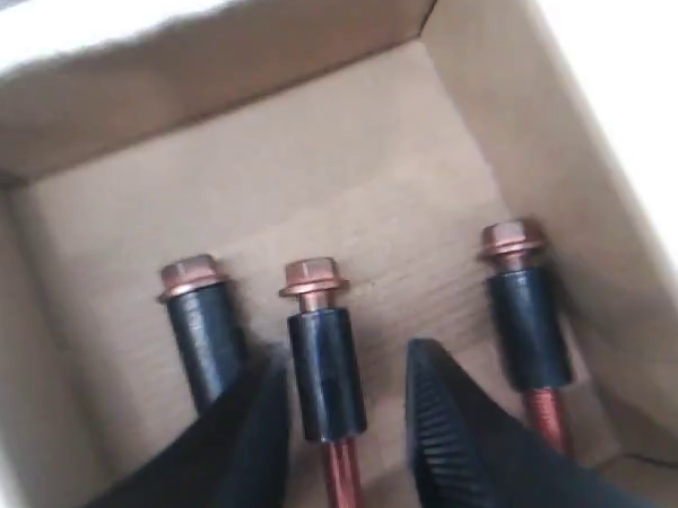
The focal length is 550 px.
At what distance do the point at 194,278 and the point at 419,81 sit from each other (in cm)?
9.5

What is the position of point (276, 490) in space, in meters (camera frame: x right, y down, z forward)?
(-0.011, 0.041, 0.099)

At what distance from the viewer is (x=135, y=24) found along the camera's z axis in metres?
0.118

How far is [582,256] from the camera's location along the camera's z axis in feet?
0.481

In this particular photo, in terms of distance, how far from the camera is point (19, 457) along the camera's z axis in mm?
118

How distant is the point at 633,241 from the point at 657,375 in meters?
0.036

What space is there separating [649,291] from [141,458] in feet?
0.434

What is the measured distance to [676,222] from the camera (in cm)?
12.2

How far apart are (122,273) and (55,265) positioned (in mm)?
18

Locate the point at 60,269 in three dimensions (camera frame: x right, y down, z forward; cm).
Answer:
(-7.7, 0.4, 15.3)

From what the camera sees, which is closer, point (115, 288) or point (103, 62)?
point (103, 62)

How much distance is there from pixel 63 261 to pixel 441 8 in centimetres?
12.8

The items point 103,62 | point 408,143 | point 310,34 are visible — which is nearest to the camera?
point 103,62

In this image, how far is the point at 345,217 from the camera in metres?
0.167

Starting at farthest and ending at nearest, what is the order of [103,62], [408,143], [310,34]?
1. [408,143]
2. [310,34]
3. [103,62]

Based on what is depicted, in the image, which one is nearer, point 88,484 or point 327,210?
point 88,484

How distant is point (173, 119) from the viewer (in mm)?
158

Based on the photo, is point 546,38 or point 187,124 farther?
point 187,124

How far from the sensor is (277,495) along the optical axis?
3.96 inches

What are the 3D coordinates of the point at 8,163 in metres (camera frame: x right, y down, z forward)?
(-0.086, -0.024, 0.144)

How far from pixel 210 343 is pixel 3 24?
0.274 ft

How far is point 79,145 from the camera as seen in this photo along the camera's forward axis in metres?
0.150

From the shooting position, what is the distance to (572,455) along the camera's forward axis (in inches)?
6.11
